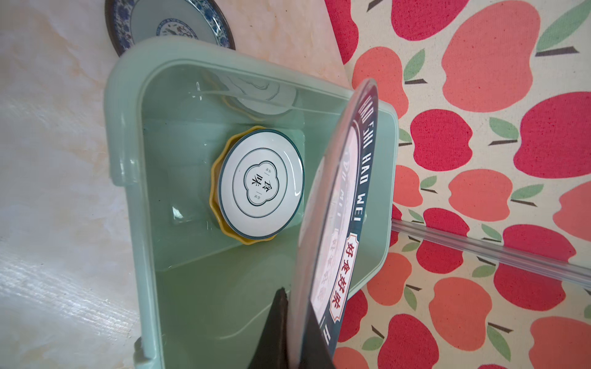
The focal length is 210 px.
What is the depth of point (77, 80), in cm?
22.2
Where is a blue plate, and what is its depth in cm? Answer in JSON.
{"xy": [138, 19], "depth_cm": 25.0}
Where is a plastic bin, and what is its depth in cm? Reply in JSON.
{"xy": [210, 281], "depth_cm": 28.9}
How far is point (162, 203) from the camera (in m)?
0.288
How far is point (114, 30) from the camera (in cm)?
22.9
